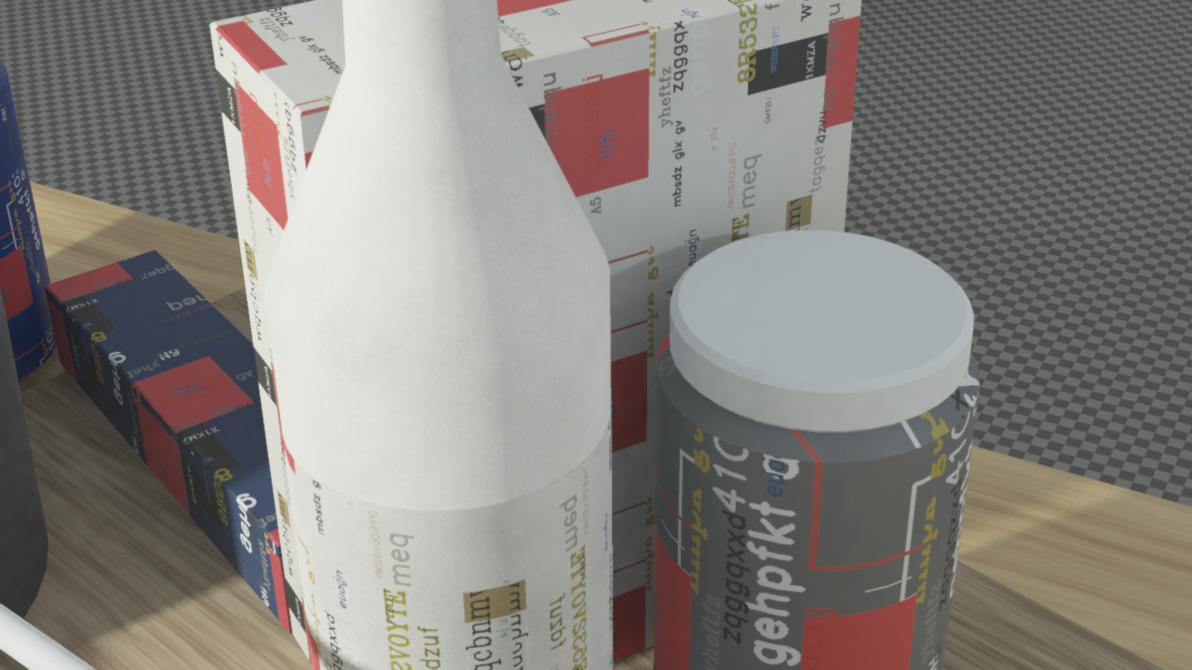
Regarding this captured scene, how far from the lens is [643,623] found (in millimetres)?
556

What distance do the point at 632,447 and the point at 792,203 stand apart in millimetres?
84

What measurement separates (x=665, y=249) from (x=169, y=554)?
0.224m

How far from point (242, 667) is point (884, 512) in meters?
0.225

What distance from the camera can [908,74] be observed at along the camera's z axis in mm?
2614

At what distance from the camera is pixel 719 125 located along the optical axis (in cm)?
47.5

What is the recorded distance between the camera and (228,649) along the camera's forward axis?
1.853 ft

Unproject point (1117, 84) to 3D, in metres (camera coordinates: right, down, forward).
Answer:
(0.752, -0.362, 2.581)

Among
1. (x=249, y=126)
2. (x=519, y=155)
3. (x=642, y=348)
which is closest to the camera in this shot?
(x=519, y=155)

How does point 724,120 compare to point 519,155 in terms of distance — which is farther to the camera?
point 724,120

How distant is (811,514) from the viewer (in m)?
0.437

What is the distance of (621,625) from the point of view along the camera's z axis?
55.1 centimetres

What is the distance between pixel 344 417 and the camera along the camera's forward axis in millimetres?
375

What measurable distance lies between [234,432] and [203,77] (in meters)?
2.121

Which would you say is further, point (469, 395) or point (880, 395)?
point (880, 395)

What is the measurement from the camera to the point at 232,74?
1.480ft

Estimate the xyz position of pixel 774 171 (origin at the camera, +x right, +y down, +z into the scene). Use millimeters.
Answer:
(49, -45, 493)

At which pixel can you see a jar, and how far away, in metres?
(811, 457), 0.429 metres
